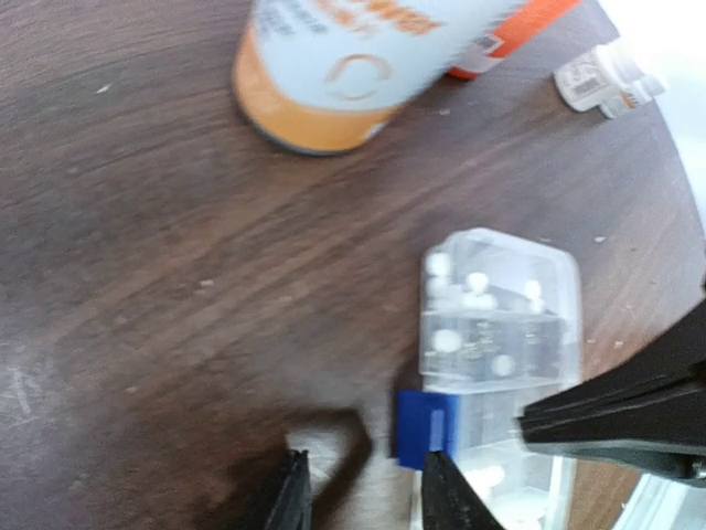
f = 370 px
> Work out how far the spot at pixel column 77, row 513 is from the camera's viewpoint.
6.5 cm
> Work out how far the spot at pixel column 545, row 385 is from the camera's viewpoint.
13.2 cm
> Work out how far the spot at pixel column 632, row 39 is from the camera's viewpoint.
15.6 cm
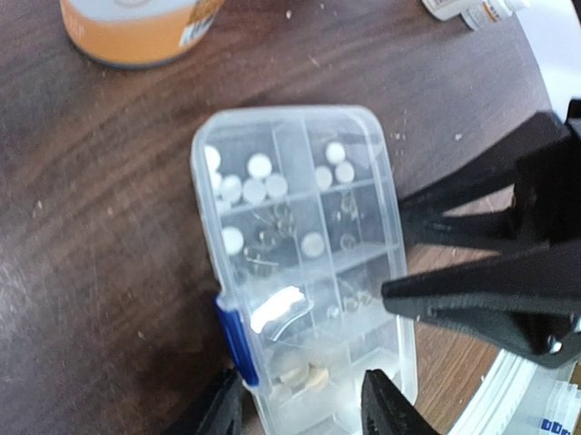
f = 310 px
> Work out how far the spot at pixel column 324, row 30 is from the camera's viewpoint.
11.8 cm
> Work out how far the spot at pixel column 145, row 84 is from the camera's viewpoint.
8.2 cm
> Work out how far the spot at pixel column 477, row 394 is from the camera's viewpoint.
18.9 cm
